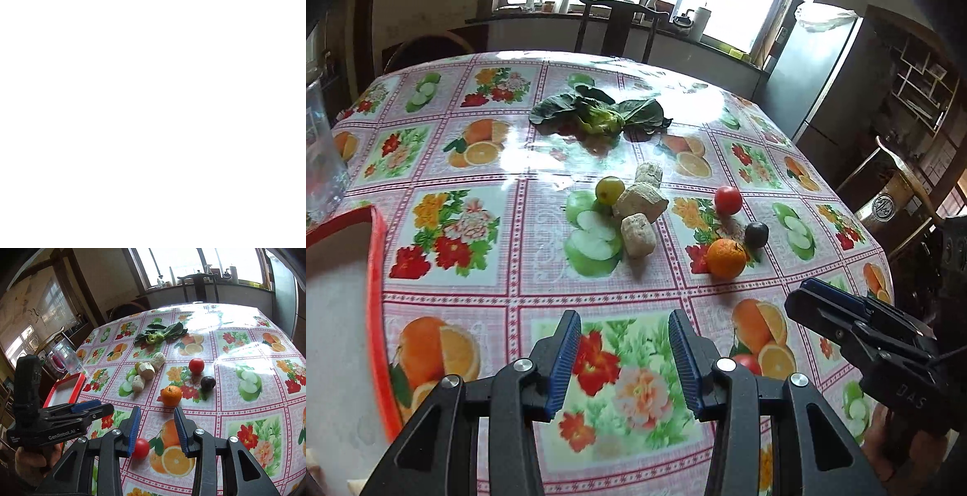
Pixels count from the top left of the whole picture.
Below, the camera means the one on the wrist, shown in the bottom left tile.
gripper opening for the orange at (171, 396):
3.5 centimeters
